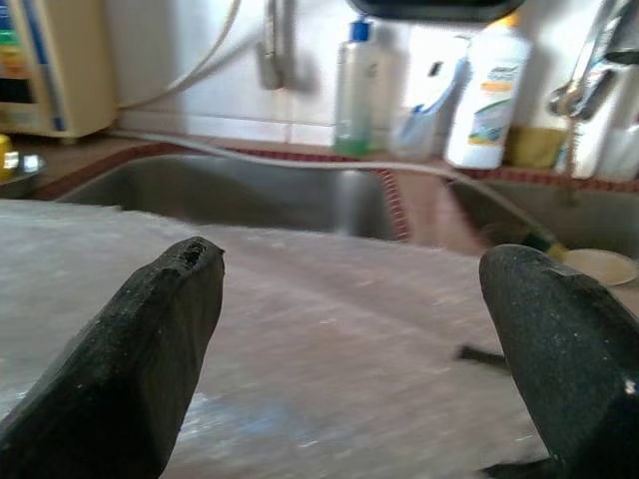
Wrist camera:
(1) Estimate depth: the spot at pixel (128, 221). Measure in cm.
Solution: Approximately 33.3 cm
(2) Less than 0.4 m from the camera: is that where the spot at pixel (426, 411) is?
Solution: Yes
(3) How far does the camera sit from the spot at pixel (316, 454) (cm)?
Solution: Approximately 19.2 cm
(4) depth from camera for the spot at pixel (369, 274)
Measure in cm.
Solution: Approximately 29.2 cm
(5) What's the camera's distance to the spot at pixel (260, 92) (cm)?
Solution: Approximately 70.0 cm
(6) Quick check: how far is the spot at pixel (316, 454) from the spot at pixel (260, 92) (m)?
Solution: Approximately 0.628 m
